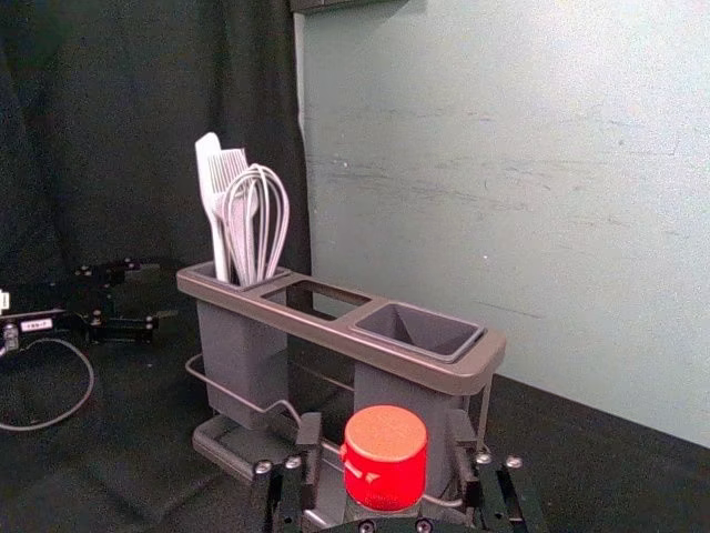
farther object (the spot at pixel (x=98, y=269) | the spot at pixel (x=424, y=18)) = The spot at pixel (x=424, y=18).
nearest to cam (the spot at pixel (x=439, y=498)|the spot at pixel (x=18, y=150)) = The spot at pixel (x=439, y=498).
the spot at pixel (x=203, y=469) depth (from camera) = 36 cm.
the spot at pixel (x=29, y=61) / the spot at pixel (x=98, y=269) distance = 48 cm.
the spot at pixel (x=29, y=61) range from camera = 68 cm.
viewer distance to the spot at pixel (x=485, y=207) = 76 cm.
